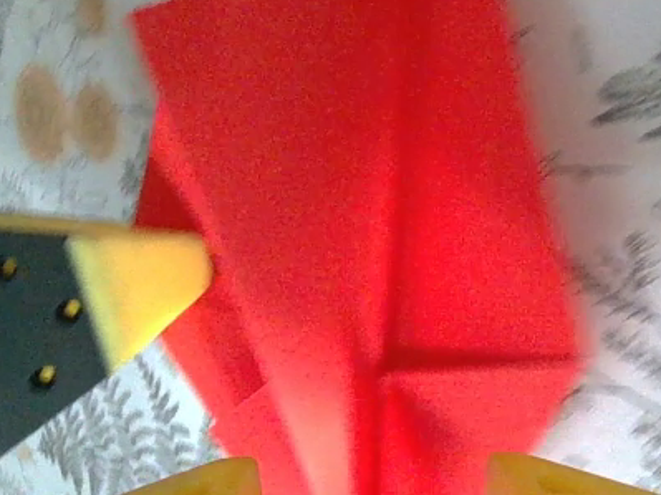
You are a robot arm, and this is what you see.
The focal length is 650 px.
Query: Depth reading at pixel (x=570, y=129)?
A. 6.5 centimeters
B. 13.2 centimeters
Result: B.
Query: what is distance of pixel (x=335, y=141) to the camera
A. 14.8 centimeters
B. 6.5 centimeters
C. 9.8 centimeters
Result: A.
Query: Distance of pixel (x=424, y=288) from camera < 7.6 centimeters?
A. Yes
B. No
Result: B.
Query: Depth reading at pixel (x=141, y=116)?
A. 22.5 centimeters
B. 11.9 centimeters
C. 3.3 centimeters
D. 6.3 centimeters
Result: A.
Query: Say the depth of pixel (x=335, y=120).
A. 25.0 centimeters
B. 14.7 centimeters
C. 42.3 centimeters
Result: B.
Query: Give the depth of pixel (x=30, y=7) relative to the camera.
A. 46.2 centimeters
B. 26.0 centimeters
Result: B.
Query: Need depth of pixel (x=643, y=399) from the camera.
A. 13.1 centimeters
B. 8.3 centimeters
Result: A.
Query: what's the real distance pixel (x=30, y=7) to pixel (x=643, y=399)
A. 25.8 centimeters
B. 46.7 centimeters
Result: A.
